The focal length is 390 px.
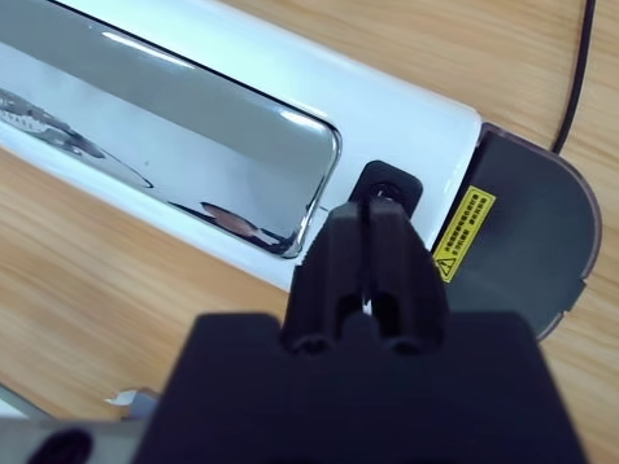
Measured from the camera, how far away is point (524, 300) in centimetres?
16.4

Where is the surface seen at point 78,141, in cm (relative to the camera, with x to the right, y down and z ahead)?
(-8.3, -3.3, 15.1)

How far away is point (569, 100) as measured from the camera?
28.1cm

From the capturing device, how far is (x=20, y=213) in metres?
0.462

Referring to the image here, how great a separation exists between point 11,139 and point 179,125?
0.079m

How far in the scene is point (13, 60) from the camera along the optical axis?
14.9 cm

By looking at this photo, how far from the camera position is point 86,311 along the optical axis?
0.462 m

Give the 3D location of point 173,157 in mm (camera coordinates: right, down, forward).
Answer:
(-47, -26, 140)

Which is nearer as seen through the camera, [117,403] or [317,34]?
[317,34]

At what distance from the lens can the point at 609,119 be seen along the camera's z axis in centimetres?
27.5

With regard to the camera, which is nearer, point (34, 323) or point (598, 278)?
point (598, 278)

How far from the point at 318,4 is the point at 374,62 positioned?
6.9 cm

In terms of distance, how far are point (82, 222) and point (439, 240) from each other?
40.1 cm

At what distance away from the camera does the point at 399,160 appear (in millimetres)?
123

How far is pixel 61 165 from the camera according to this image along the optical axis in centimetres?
16.1

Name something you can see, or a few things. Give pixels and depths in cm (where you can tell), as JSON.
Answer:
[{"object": "chrome lever", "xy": [129, 114], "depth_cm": 14.1}, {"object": "water tank", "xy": [524, 233]}, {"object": "yellow warning label", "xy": [463, 233], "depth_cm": 16.6}, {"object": "small black button", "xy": [391, 182], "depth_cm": 12.2}, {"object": "white coffee machine", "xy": [362, 108], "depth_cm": 12.8}]

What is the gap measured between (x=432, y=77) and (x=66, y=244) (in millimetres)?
414

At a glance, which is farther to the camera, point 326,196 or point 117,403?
point 117,403
